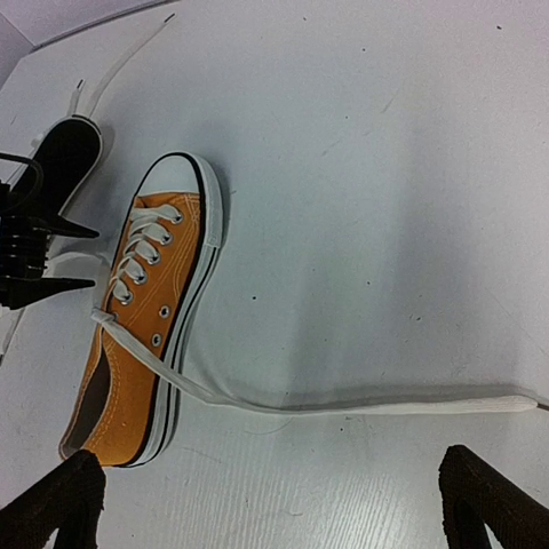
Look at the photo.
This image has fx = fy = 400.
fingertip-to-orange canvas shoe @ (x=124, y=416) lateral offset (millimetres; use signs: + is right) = -96
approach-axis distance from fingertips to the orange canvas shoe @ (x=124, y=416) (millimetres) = 102
